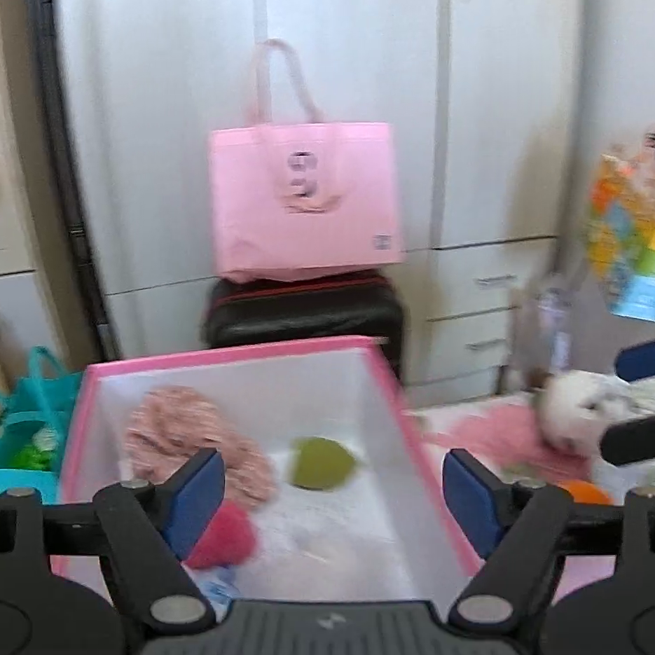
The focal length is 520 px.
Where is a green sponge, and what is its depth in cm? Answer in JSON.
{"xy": [318, 462], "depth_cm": 39.7}
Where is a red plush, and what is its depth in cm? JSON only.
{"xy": [221, 534], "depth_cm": 30.7}
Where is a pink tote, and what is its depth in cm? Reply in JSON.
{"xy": [305, 199], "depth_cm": 85.7}
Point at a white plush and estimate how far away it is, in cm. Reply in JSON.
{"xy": [578, 405], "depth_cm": 38.9}
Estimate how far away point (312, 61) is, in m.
0.838
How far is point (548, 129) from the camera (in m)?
1.023
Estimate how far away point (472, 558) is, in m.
0.232
